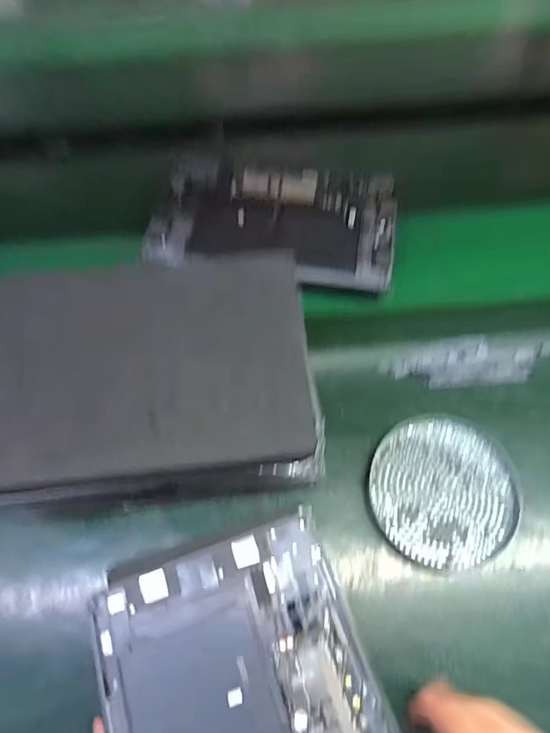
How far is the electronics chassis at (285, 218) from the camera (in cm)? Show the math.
Endpoints: (152, 215), (394, 236)
Real size ≈ 26.3 cm
Apparent size = √((394 − 152)² + (236 − 215)²) = 243 px
Focal length ≈ 450 px
Depth = focal length × real size ÷ apparent size = 450 × 26.3 ÷ 243 = 48.7 cm
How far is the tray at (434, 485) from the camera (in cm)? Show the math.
Endpoints: (443, 417), (443, 572)
Real size ≈ 12.4 cm
Apparent size = 572 − 417 = 155 px
Depth = focal length × real size ÷ apparent size = 450 × 12.4 ÷ 155 = 36.0 cm
